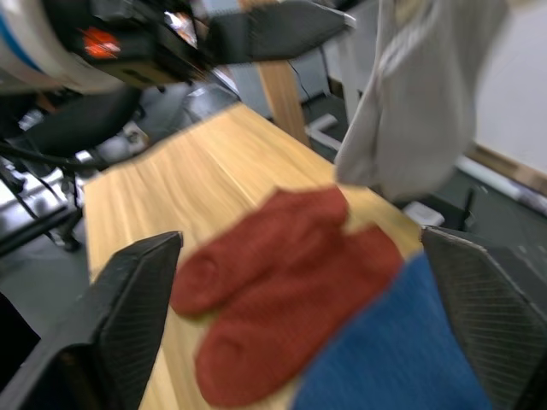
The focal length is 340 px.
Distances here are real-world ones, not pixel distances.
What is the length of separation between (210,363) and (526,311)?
10.38 inches

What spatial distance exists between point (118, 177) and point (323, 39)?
1.669 ft

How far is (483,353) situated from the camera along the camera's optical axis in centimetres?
7.4

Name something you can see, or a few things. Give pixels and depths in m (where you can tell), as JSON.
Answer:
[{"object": "grey sock", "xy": [419, 95]}, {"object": "red socks", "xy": [291, 291], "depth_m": 0.295}]

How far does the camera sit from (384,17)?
0.203 m

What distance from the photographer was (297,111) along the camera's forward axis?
22.35 inches

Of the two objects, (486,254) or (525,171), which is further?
(525,171)

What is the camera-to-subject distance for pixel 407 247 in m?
0.303

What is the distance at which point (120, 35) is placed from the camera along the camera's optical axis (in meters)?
0.147

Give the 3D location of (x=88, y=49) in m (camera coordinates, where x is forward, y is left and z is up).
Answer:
(0.153, 0.086, 0.071)

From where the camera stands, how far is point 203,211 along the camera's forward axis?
44.2cm

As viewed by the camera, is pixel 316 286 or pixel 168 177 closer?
pixel 316 286

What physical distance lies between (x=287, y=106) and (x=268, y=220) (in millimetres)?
274

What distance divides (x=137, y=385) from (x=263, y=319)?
220 mm

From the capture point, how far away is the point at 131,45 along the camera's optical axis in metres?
0.147

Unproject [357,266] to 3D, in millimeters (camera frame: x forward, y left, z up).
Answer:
(299, -74, -55)

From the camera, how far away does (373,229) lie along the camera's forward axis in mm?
321

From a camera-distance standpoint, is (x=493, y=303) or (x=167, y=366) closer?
(x=493, y=303)
